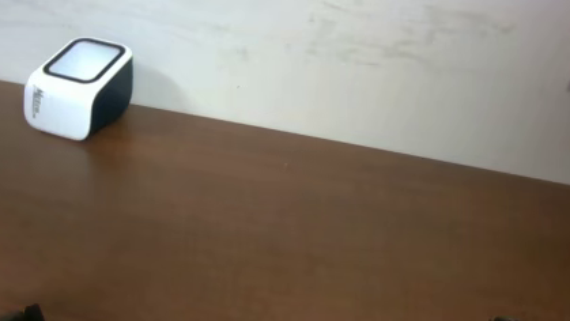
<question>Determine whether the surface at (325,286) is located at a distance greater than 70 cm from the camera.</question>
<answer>No</answer>
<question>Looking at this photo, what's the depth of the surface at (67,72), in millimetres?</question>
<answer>~507 mm</answer>
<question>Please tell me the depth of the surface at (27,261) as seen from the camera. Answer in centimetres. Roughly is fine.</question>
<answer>~32 cm</answer>
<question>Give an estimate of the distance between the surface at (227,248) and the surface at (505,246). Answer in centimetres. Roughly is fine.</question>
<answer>~29 cm</answer>
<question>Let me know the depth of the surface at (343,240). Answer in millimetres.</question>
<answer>~424 mm</answer>
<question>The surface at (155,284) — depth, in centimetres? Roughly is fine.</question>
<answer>~33 cm</answer>
